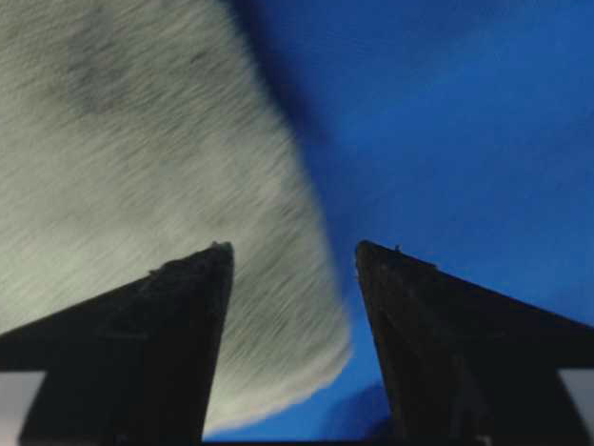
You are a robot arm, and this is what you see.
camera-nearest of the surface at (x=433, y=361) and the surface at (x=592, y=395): the surface at (x=592, y=395)
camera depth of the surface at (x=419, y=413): 11.7cm
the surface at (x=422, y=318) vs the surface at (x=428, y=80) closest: the surface at (x=422, y=318)
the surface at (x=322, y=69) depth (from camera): 19.8cm
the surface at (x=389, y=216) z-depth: 22.0cm
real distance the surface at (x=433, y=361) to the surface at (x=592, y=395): 2.7cm
